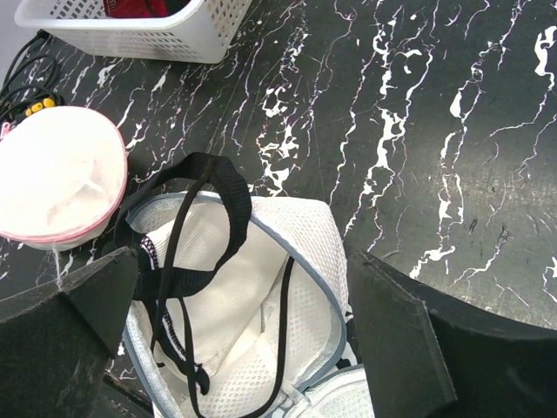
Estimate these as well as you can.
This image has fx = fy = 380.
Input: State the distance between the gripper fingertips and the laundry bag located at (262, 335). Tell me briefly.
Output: 14.3 cm.
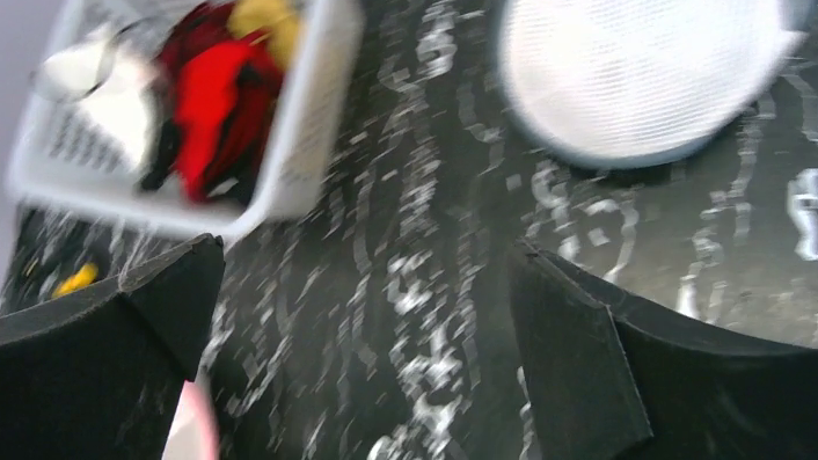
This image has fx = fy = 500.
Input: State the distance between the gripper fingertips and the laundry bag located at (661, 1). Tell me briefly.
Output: 26.9 cm.
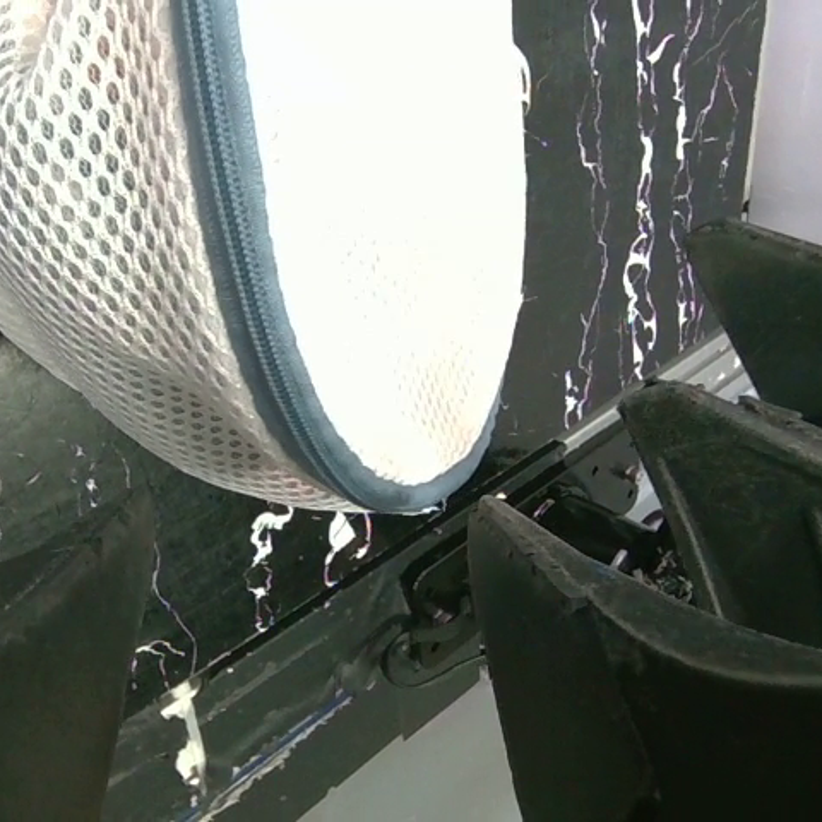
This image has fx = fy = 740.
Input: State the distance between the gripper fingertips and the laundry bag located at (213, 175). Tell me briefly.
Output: 7.0 cm.
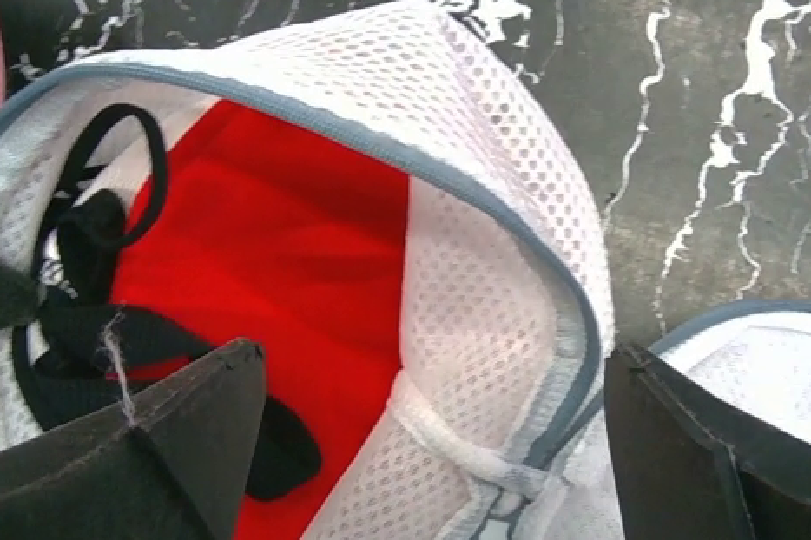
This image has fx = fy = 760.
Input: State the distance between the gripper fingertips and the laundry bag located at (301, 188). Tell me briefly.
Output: 7.8 cm.
